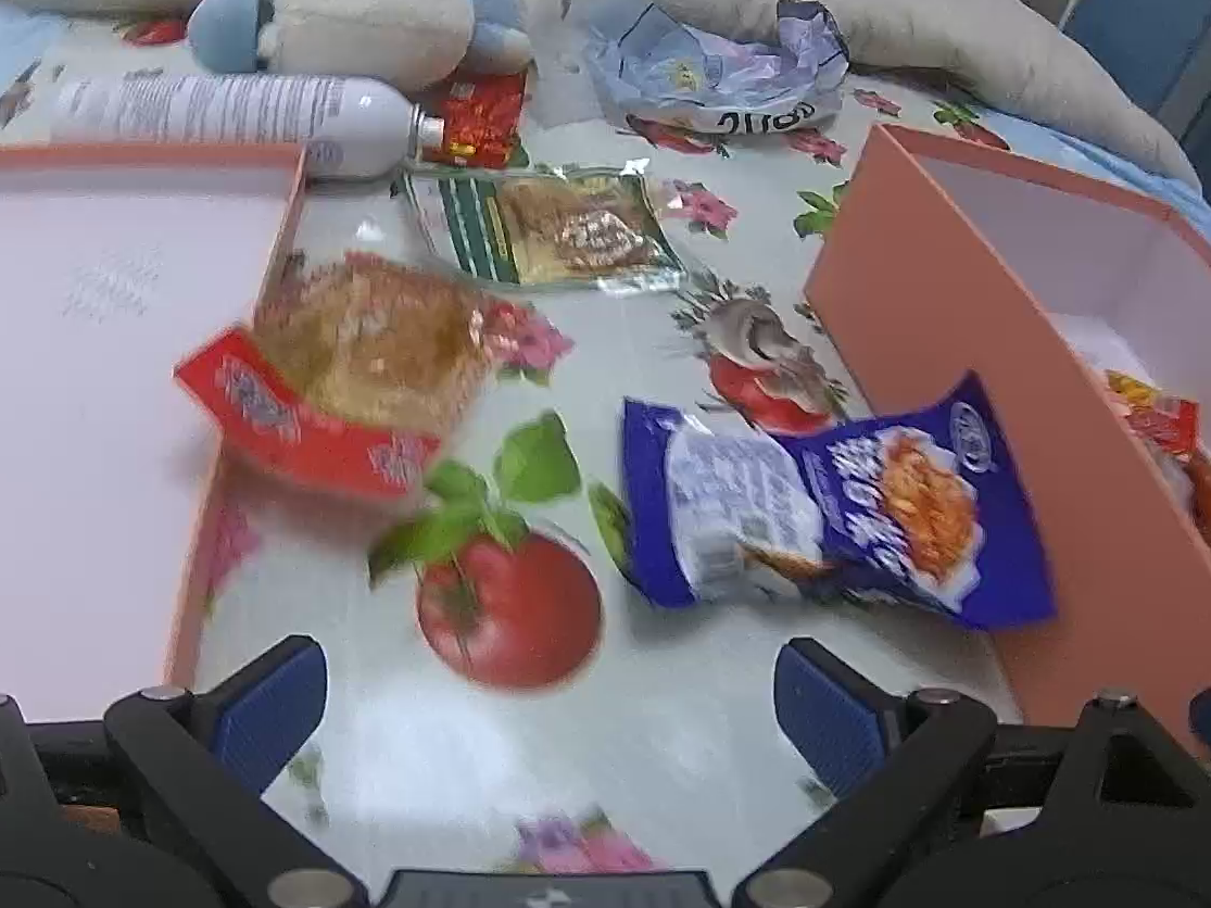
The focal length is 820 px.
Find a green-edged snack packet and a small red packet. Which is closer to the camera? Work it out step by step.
Green-edged snack packet: at (496, 227), depth: about 43.6 cm
Small red packet: at (261, 413), depth: about 29.4 cm
Compare the depths: 29.4 < 43.6
Closer to the camera: small red packet
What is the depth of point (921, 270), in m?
0.36
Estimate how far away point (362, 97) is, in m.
0.41
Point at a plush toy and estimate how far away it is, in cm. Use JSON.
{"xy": [400, 15], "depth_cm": 42.4}
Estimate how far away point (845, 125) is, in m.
0.64
